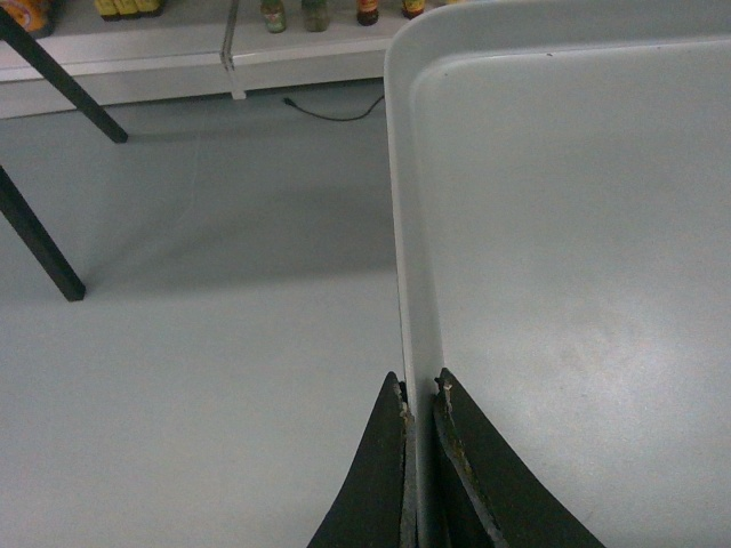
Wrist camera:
please estimate depth for pixel column 106, row 125
Answer: 131.0 cm
How far is pixel column 523, row 308 located from the tray at pixel column 571, row 284?
Answer: 1.4 cm
In this picture, how far from the camera is the tray at pixel column 571, row 284?
Answer: 11.9 cm
Tell me the distance from the viewpoint to pixel column 645, row 292.
Answer: 11.5 cm
depth check: pixel column 703, row 349 vs pixel column 667, row 179, which is farther
Answer: pixel column 667, row 179
How much distance separates the camera from pixel column 618, row 399?
Answer: 10.3 cm
Please compute the straight-line distance between pixel column 667, row 179 and pixel column 555, row 35.
Answer: 7.1 cm
